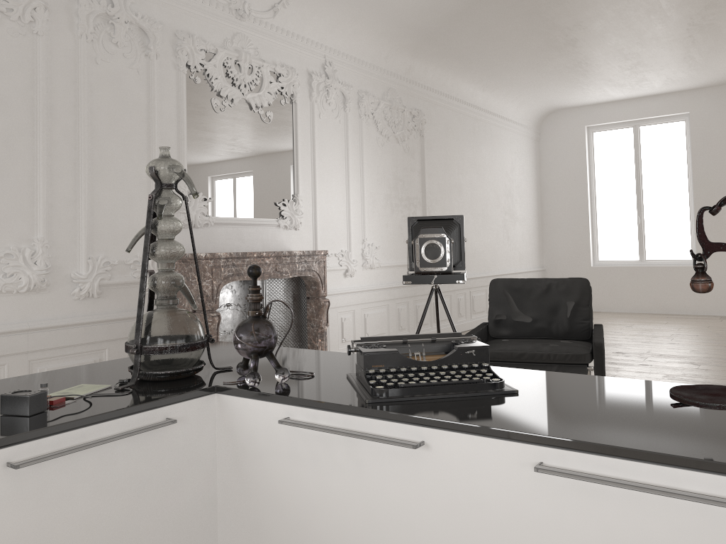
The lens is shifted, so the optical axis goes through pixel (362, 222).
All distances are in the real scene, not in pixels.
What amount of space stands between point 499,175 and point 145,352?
371 inches

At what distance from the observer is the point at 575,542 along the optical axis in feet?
3.58

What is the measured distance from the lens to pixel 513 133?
11168 millimetres

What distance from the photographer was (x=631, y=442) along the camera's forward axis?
3.53 ft

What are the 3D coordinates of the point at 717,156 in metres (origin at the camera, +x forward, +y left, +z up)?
(10.43, -5.91, 1.10)

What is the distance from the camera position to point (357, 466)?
1365mm

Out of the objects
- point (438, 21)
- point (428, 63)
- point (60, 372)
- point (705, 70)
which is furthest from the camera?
point (705, 70)

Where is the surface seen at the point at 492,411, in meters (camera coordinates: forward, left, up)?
(1.30, -0.27, -0.39)

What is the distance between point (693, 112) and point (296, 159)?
25.3 feet

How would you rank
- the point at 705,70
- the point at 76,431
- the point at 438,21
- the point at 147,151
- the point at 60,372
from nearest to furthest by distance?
the point at 76,431, the point at 60,372, the point at 147,151, the point at 438,21, the point at 705,70

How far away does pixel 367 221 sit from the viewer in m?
7.34

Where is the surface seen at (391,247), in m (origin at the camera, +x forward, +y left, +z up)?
(7.73, -0.35, -0.32)

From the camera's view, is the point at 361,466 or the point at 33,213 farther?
the point at 33,213

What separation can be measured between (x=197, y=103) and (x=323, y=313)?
2.20m

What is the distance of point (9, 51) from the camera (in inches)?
162

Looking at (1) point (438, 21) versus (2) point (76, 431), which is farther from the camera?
(1) point (438, 21)

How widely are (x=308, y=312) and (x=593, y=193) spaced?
7667mm

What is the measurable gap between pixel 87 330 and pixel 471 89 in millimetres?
6901

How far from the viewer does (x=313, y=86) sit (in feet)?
21.6

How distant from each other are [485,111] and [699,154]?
149 inches

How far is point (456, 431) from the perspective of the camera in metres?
1.24

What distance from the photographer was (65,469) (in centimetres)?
130
